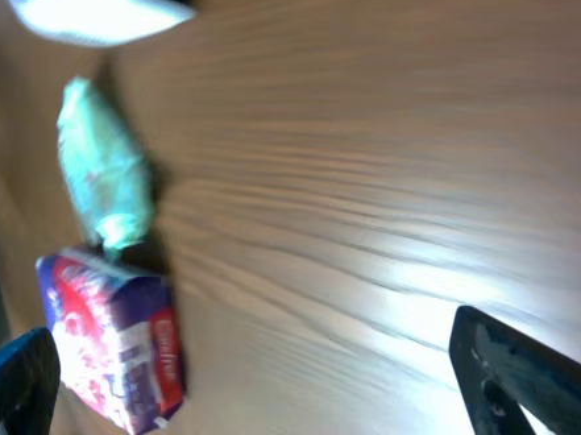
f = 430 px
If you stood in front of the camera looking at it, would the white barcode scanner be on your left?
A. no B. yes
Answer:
A.
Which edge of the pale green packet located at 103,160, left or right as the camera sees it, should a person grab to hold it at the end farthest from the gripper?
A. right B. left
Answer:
B.
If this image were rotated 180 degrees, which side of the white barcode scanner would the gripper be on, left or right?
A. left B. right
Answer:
A.
